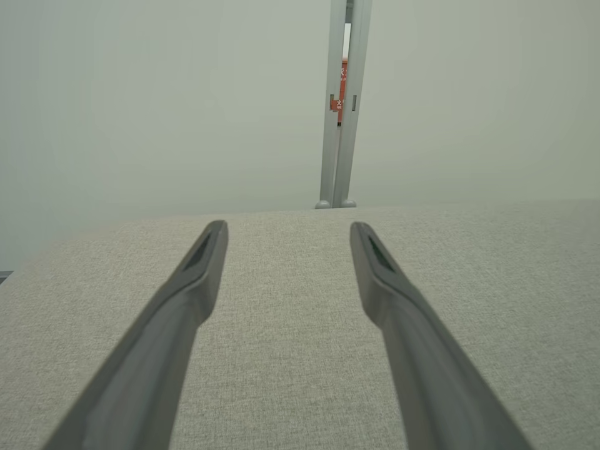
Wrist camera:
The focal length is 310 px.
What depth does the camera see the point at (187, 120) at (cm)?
I'd estimate 65.0 cm.
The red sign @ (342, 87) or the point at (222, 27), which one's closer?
Looks like the point at (222, 27).
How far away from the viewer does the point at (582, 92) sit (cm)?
Its depth is about 76.5 cm.
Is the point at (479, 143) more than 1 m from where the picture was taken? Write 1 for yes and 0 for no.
0
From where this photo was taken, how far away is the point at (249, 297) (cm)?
That's 29.8 cm.
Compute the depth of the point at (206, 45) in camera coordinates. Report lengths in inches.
The depth is 23.1 in.
